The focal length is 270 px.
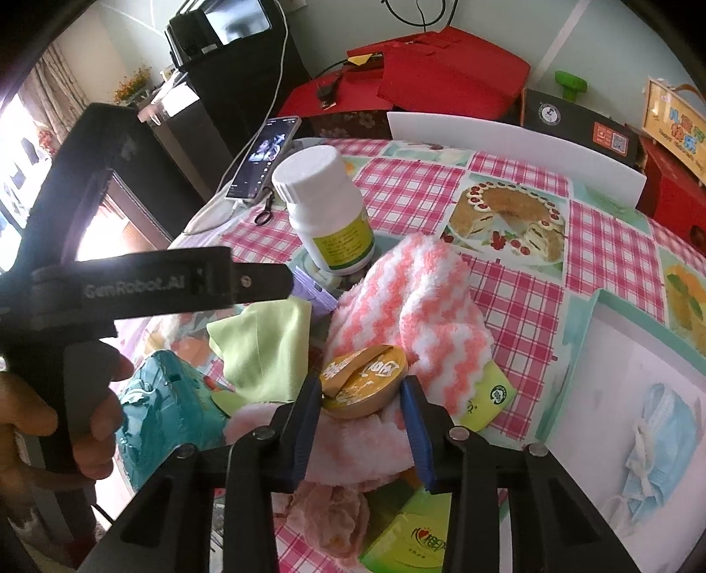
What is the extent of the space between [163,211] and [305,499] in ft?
2.264

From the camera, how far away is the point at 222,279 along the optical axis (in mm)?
74

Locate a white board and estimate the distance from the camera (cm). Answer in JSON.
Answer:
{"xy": [512, 146], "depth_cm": 27.1}

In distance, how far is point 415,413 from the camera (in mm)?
91

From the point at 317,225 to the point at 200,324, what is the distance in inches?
6.50

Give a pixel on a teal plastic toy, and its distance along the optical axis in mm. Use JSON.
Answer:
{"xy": [163, 406], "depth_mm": 108}

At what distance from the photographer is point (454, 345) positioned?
0.413 ft

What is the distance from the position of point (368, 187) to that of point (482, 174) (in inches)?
5.17

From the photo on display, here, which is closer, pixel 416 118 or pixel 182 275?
pixel 182 275

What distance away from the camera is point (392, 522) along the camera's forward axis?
109 mm

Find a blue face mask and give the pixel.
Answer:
(662, 432)

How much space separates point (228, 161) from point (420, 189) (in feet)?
1.761

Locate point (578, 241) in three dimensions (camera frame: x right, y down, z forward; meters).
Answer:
(0.203, -0.064, 0.183)

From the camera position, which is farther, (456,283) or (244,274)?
(456,283)

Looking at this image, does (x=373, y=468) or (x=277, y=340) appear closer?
(x=373, y=468)

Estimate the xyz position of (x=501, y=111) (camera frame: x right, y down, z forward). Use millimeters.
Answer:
(191, -265, 249)

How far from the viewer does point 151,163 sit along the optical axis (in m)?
0.418

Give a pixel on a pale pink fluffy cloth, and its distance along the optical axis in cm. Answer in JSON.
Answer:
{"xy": [353, 450], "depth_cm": 11.3}

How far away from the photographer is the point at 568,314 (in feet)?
0.520

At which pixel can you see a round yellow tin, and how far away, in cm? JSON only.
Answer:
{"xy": [364, 381], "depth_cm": 12.1}

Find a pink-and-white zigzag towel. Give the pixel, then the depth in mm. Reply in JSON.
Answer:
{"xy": [419, 300], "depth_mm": 141}

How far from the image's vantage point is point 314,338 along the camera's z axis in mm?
203

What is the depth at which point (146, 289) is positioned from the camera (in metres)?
0.063
